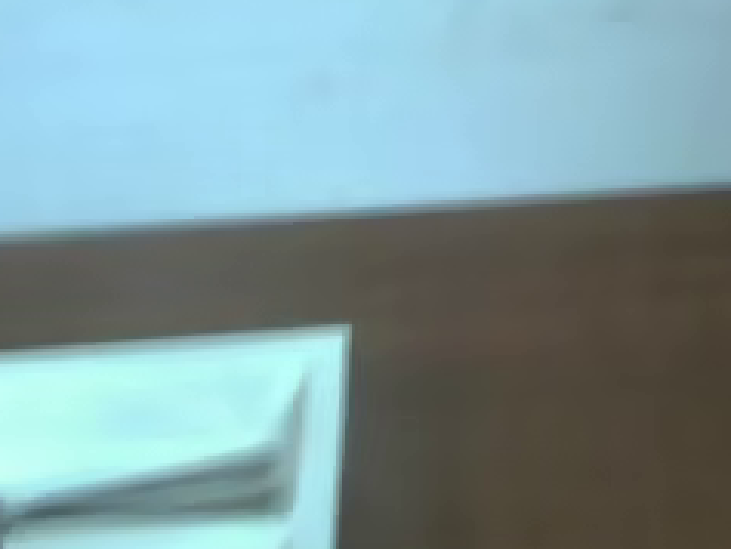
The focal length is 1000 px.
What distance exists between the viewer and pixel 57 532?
461 millimetres

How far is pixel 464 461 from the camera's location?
508mm

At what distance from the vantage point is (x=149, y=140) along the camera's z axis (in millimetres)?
667

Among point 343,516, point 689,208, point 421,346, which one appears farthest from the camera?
point 689,208

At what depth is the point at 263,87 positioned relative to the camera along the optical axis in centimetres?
63.7

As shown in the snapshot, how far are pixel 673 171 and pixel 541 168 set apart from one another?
90 millimetres

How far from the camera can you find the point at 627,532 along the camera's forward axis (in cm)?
46.2

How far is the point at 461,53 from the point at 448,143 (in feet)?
0.215

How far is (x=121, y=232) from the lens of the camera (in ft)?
2.300

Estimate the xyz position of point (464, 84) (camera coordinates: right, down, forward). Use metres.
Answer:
(0.064, -0.121, 0.627)

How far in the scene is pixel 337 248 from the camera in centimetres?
65.7

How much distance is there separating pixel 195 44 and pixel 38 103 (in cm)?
11.3

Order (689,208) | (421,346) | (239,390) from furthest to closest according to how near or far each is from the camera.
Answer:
(689,208) → (421,346) → (239,390)

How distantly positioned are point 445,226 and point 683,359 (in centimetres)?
18.7

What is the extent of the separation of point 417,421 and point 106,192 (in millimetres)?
289

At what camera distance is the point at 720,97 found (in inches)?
24.36

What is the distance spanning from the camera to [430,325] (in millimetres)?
588

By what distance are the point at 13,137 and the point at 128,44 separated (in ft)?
0.351

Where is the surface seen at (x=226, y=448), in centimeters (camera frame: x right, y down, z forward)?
(-6.9, 8.8, 53.9)

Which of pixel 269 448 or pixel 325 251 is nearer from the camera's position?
pixel 269 448

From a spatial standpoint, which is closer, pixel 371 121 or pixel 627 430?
pixel 627 430

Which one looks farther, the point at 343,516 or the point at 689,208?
the point at 689,208

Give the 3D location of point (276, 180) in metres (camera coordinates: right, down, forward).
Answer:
(-0.058, -0.064, 0.680)
